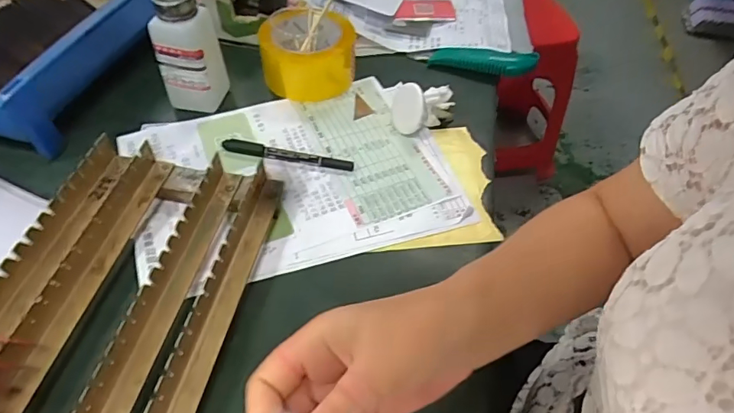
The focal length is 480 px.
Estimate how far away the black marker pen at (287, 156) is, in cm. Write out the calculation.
Edge pixels: (221, 143), (354, 168)
Real span across the line of sight ≈ 13.8 cm
Span in pixels = √((354 − 221)² + (168 − 143)²) = 135 px
Depth = focal length × real span ÷ span in pixels = 480 × 13.8 ÷ 135 = 49.1 cm
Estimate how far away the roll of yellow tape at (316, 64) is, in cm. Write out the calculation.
Edge pixels: (260, 54), (355, 54)
Real span across the line of sight ≈ 11.1 cm
Span in pixels = 355 − 260 = 95 px
Depth = focal length × real span ÷ span in pixels = 480 × 11.1 ÷ 95 = 56.1 cm
